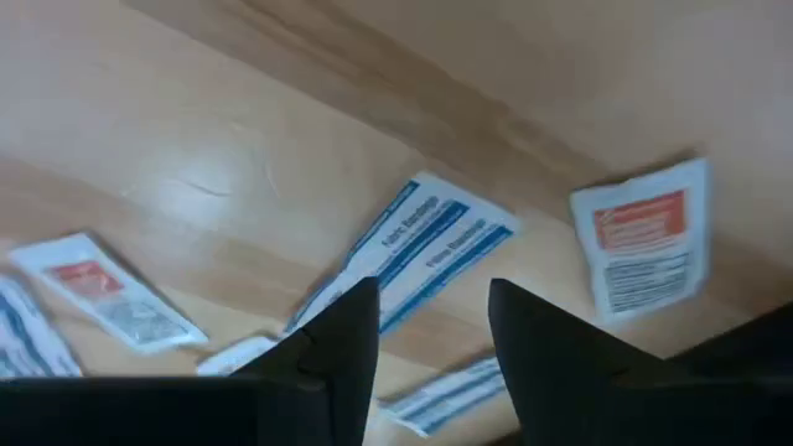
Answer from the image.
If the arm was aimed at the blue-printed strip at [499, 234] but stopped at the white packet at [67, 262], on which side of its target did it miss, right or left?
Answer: Left
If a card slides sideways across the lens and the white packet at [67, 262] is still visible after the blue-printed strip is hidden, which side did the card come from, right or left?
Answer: Right
